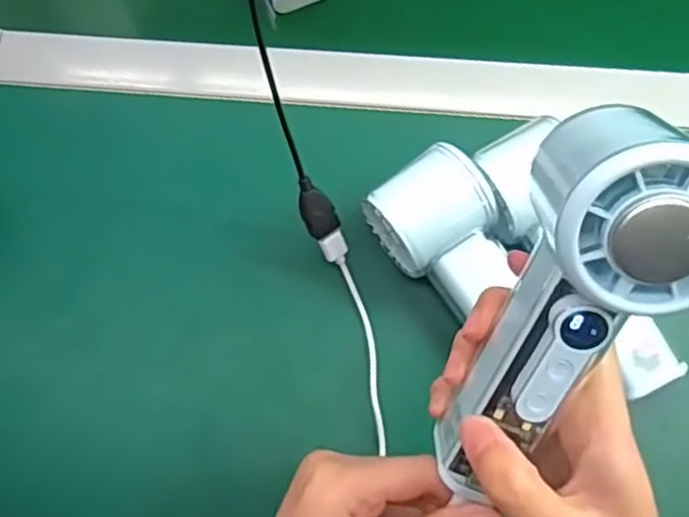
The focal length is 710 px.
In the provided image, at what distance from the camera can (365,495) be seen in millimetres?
284

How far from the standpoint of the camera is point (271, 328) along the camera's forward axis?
0.418 m

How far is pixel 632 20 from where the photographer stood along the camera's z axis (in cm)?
60.3

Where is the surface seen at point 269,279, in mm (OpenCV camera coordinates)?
(-46, 11, 425)

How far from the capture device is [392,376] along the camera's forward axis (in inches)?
16.20

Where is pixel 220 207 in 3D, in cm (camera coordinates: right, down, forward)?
(-7.9, -3.3, 43.9)

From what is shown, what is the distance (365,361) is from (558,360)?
0.167 m

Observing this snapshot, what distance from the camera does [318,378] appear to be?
0.407 m

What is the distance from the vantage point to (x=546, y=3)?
619 millimetres

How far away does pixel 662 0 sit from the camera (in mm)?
592

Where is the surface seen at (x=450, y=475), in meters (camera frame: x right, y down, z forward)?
(0.039, 0.081, 0.289)

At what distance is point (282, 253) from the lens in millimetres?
426

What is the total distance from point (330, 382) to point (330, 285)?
0.054 metres

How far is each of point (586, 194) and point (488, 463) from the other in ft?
0.334

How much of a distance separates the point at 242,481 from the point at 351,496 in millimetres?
142

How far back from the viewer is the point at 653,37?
0.599 m

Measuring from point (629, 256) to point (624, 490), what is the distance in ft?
0.285

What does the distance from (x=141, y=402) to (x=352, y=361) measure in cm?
13.3
